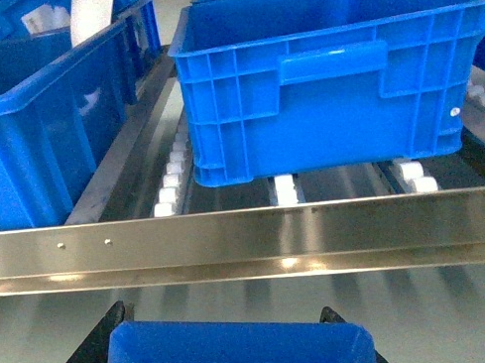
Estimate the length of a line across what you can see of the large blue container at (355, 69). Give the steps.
Real size ≈ 29.8 cm
Edges: (182, 94), (473, 53)
Apparent size = √((473 − 182)² + (94 − 53)²) = 294 px
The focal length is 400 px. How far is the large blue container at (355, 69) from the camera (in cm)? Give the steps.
Distance = focal length × real size / apparent size = 400 × 29.8 / 294 = 40.5 cm
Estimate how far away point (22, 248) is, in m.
0.469
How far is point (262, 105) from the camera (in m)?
0.430
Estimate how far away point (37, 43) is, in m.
0.816
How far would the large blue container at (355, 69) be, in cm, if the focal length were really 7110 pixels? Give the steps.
Distance = focal length × real size / apparent size = 7110 × 29.8 / 294 = 720.7 cm
